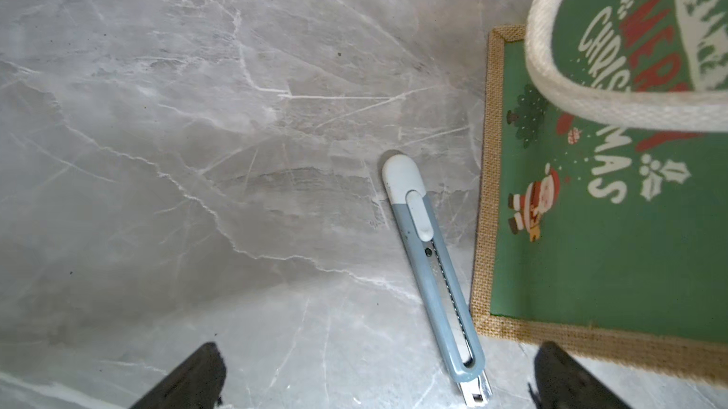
Counting pixel columns from the left edge, does the pouch come before the middle column? Return JSON.
Answer:
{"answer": "no"}
Where should a robot be, right or left of the pouch, to push it away from the side edge of the picture it's nearest? Return JSON.
Answer:
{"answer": "right"}
